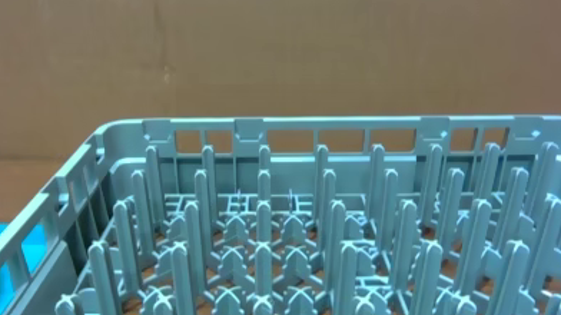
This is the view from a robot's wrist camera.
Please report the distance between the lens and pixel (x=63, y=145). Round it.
63 centimetres
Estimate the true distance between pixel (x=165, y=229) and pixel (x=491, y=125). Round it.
34 centimetres
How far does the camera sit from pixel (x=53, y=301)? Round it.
32 centimetres
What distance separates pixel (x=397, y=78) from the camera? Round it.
58 centimetres
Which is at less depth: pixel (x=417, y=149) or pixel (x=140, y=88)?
Pixel (x=417, y=149)
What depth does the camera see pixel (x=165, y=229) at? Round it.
46 centimetres
